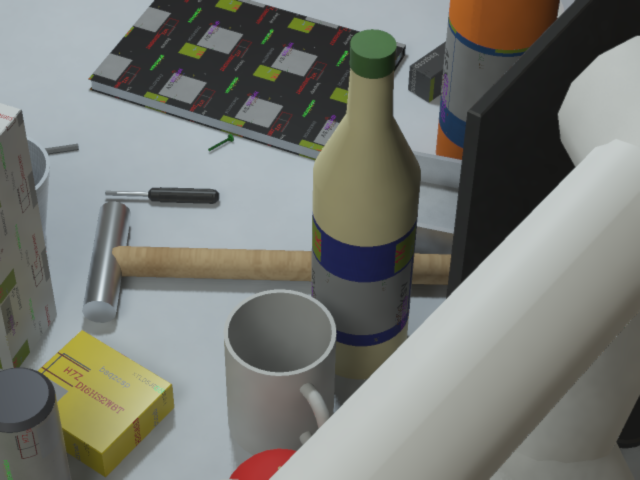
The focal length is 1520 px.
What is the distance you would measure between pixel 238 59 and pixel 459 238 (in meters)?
0.624

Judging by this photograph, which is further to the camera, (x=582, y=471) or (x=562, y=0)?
(x=562, y=0)

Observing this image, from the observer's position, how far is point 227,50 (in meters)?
1.423

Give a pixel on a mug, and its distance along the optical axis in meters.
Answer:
(279, 346), 1.143 meters

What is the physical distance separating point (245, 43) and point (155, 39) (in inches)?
3.36

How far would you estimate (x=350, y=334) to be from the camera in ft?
3.725

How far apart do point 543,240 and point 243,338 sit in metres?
0.474

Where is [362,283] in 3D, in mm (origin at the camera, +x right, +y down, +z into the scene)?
(31, 31, 1092)

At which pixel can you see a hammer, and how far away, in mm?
(199, 264), 1224 mm

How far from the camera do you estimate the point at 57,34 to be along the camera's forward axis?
1.457 metres

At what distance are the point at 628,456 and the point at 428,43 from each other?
19.51 inches

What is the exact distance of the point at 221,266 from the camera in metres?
1.225

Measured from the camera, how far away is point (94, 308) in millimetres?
1196

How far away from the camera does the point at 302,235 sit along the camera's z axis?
1278 millimetres

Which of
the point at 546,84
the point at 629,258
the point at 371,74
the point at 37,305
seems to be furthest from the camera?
the point at 37,305

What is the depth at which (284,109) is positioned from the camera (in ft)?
4.486

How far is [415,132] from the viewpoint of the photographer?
136.8 centimetres

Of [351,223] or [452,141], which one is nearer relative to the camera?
[351,223]

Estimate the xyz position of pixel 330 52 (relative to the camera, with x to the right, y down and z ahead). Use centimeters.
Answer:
(1.0, -17.6, 142.3)
